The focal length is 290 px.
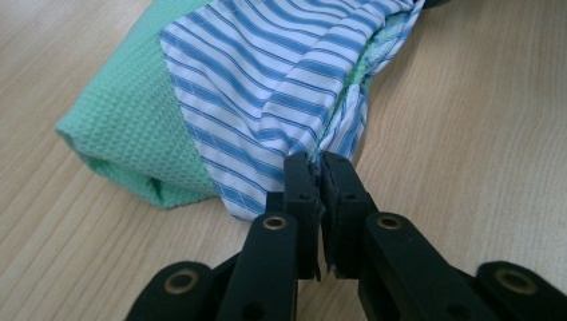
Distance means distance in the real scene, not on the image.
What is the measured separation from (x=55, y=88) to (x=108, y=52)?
35mm

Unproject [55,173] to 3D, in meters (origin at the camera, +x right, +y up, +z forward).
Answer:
(-0.113, -0.006, 0.142)

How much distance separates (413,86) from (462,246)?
0.08 m

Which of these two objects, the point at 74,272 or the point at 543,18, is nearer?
the point at 74,272

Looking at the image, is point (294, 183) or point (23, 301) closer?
point (294, 183)

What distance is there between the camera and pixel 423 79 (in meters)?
0.14

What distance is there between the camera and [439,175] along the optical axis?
12.4 centimetres

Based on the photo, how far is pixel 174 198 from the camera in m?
0.13

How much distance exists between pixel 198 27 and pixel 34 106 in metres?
0.11

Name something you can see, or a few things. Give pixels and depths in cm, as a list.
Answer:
- striped cloth (268, 80): 13.7 cm
- green cloth (112, 126): 11.3 cm

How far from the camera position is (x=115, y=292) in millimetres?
119

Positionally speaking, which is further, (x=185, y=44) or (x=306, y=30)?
(x=306, y=30)

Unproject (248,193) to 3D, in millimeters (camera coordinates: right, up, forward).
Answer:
(-13, -12, 107)

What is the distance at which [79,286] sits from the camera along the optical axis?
12.1 cm

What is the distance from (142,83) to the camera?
0.389ft

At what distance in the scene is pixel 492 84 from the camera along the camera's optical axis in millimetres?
138

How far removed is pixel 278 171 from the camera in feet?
0.36

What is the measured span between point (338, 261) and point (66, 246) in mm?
122
